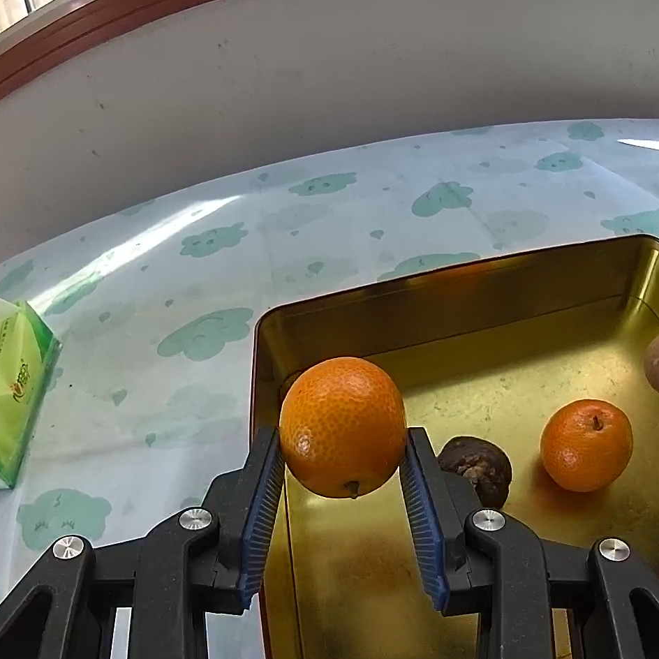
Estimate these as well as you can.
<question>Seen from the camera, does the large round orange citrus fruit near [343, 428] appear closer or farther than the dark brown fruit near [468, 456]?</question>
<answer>closer</answer>
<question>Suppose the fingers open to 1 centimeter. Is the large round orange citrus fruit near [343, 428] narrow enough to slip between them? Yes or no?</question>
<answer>No</answer>
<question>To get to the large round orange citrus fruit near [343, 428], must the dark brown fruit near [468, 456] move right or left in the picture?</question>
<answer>left</answer>
